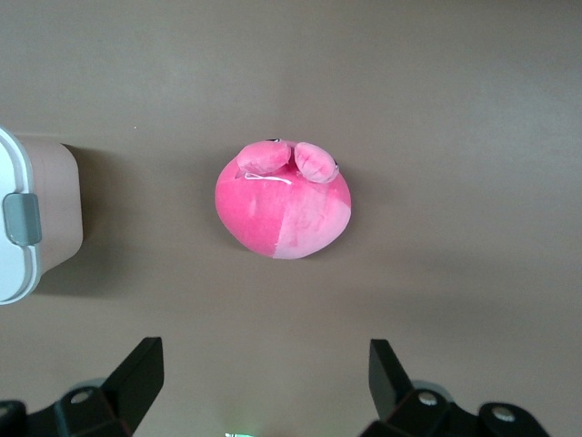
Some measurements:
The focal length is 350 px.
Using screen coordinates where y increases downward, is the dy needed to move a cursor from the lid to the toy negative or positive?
negative

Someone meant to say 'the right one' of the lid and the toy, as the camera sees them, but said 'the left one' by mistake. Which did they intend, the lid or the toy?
the toy

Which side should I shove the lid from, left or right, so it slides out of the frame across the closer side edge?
right

